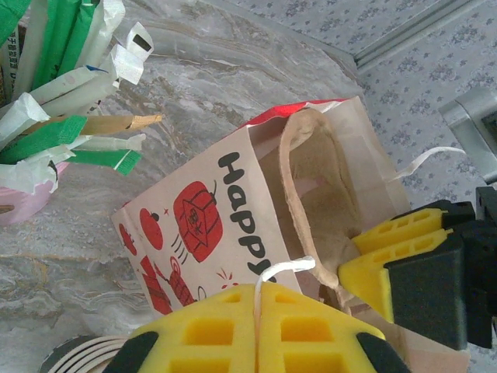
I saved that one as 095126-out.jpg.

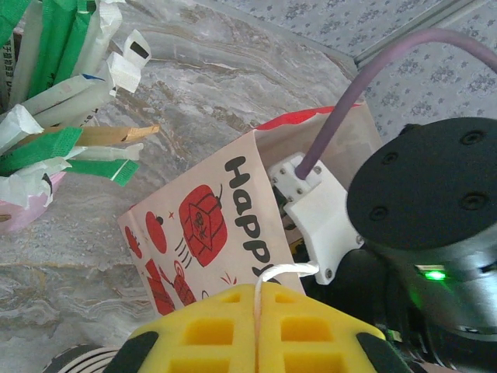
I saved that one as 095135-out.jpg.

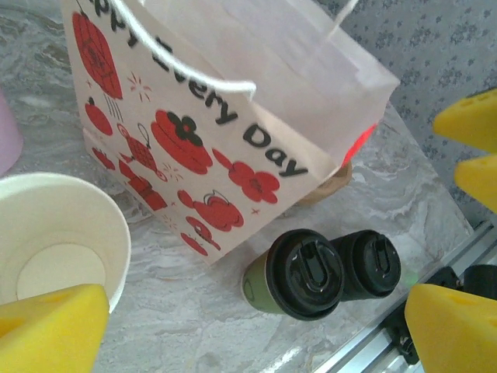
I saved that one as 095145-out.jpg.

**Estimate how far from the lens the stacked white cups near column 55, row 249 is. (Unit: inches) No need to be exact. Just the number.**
9

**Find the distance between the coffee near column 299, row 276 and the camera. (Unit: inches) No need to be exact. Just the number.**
11

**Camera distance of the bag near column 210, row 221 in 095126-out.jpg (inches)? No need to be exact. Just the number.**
7

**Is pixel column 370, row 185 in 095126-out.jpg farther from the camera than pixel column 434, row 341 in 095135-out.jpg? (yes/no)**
Yes.

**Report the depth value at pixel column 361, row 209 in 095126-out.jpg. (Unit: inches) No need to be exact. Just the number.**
9

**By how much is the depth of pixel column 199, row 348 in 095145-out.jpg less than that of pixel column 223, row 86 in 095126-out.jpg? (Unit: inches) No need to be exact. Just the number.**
6

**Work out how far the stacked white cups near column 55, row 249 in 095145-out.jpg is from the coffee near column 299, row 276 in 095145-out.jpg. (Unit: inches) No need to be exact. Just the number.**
8

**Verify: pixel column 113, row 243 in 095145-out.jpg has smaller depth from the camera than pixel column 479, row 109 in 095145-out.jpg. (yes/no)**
Yes.

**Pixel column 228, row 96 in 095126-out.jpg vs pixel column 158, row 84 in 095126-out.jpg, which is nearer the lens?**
pixel column 158, row 84 in 095126-out.jpg

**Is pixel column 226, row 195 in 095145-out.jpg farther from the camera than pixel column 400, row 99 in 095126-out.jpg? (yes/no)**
No.

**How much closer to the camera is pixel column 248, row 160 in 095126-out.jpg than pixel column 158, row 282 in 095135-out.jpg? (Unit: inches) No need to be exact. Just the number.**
6

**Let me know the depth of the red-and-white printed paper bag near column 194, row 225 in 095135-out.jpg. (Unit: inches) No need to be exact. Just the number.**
8

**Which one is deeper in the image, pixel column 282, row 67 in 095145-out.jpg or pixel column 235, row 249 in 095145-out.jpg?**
pixel column 235, row 249 in 095145-out.jpg

